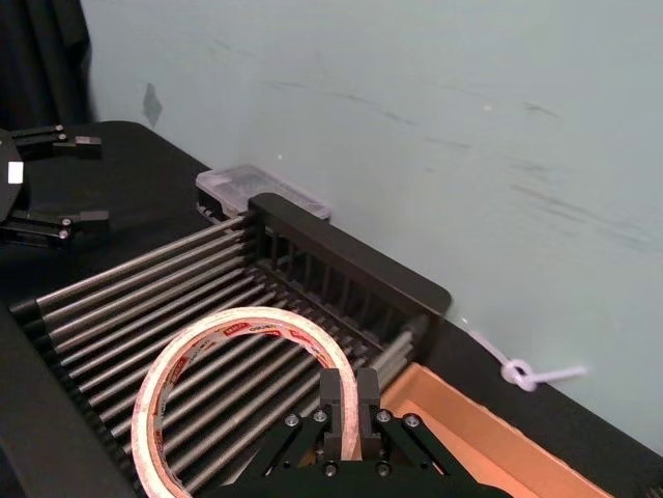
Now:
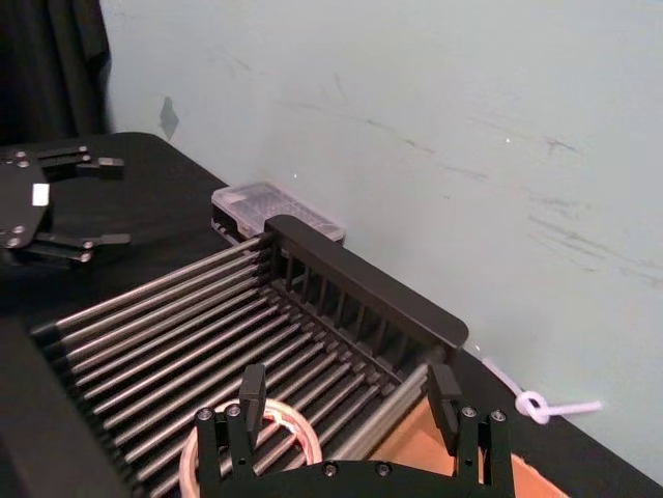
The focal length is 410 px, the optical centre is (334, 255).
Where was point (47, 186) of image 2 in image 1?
[21, 163]
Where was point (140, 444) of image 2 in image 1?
[125, 419]
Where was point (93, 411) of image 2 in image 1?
[78, 389]
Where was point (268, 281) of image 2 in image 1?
[254, 261]
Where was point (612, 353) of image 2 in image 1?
[594, 317]
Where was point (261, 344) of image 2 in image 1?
hidden
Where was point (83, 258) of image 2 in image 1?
[61, 235]
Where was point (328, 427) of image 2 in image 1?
[315, 400]
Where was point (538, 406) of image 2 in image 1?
[524, 373]
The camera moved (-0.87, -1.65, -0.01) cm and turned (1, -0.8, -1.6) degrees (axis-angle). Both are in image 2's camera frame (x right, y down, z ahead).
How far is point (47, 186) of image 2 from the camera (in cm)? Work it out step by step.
Match in image 1: (21, 163)
Lens distortion: small
With the camera's turn undone = (21, 163) rotated by (-1, 0.8, 1.6) degrees = (34, 163)
Parallax in y = 163 - 186 = -23 px
Pixels from centre = 163 - 255 = -92 px
Depth = (focal length × move down - pixels from centre × move ahead) / parallax = (410 × (-1.65) - (-92) × (-0.01)) / (-23) = (-676.5 - 0.92) / (-23) = -677.42 / (-23) = 29.5 cm
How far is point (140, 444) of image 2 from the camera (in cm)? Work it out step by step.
Match in image 1: (125, 419)
Lens distortion: small
With the camera's turn undone = (125, 419) rotated by (-1, 0.8, 1.6) degrees = (126, 420)
Parallax in y = 420 - 444 = -24 px
Pixels from centre = 420 - 255 = 165 px
Depth = (focal length × move down - pixels from centre × move ahead) / parallax = (410 × (-1.65) - 165 × (-0.01)) / (-24) = (-676.5 - (-1.65)) / (-24) = -674.85 / (-24) = 28.1 cm
